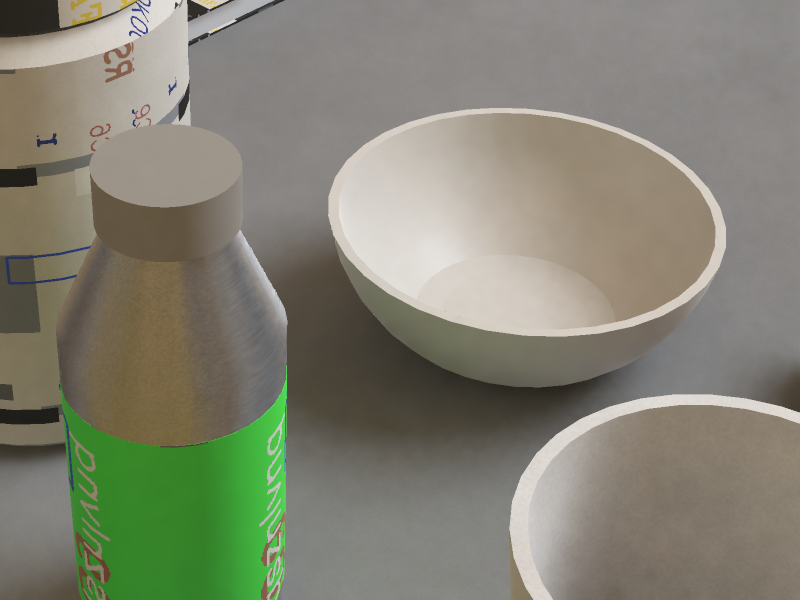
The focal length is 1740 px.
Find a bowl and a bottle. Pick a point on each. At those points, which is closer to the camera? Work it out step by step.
Bowl: at (524, 242), depth ≈ 54.2 cm
Bottle: at (174, 380), depth ≈ 34.8 cm
Comparison: 34.8 < 54.2
Closer to the camera: bottle
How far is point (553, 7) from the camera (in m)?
0.682
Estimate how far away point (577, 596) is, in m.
0.334
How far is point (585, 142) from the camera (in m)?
0.537
